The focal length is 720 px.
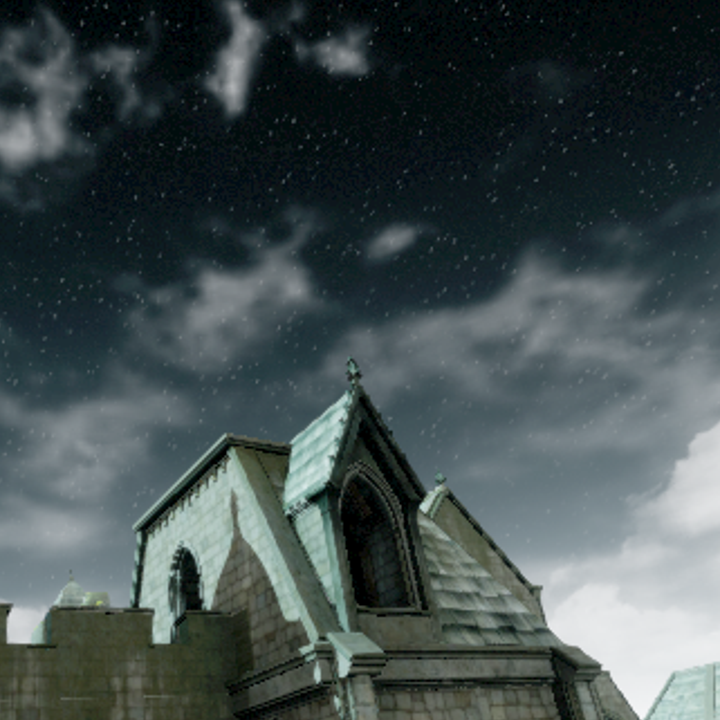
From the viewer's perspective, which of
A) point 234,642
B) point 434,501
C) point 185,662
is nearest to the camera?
point 185,662

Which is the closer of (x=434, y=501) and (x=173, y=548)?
(x=173, y=548)

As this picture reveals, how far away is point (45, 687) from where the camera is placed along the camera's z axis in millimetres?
13102

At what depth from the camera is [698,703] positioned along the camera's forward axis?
167 ft

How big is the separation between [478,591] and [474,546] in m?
24.8

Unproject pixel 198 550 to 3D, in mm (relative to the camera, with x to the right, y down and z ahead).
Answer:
(-4476, 5381, 18776)

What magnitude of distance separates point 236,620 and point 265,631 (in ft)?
4.56

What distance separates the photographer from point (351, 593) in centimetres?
1469

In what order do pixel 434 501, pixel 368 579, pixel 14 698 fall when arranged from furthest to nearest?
pixel 434 501 → pixel 368 579 → pixel 14 698

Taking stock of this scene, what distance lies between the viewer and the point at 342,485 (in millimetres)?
15978

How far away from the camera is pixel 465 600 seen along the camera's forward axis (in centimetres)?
1756

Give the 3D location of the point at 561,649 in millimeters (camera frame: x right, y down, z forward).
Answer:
(4829, 7207, 17442)

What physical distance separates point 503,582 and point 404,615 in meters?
28.8

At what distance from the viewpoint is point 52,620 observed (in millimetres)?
13934

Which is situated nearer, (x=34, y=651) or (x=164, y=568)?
(x=34, y=651)

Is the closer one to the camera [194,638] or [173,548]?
[194,638]

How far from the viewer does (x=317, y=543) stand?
15.7 m

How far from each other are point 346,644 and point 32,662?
21.2 ft

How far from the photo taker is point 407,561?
54.1 feet

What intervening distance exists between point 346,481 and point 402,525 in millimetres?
1773

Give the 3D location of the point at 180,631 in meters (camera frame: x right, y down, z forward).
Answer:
(-4.30, 6.60, 15.99)

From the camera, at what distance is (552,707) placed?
16.8 m

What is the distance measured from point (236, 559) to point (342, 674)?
4.86m
